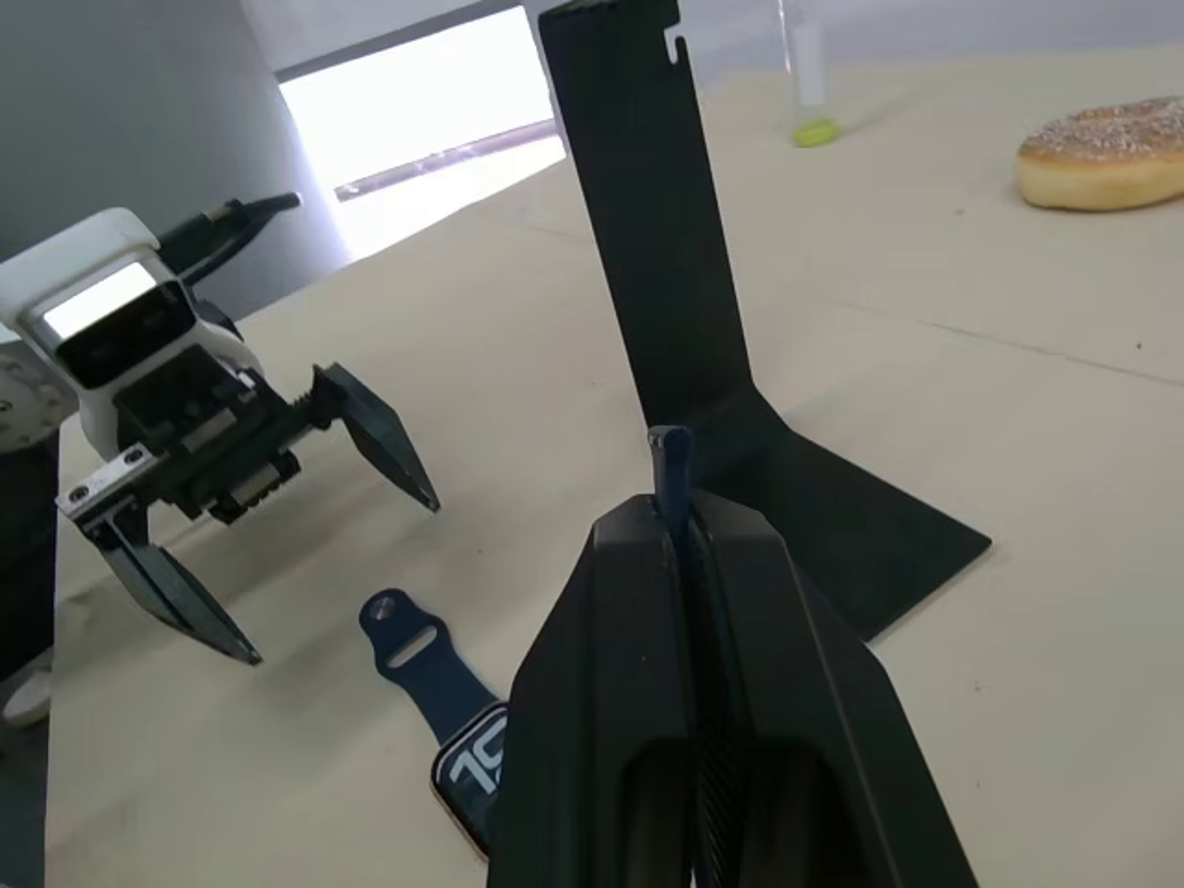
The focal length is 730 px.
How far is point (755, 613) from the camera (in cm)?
6.7
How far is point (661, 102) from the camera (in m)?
0.231
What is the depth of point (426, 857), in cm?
19.9
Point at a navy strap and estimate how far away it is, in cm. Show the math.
Location: (450, 694)
Opposite edges: (394, 681), (448, 636)
Size in pixels = √((448 - 394)² + (681 - 636)²) = 70 px
True size ≈ 2.3 cm
Depth = focal length × true size / size in pixels = 730 × 2.3 / 70 = 24.0 cm
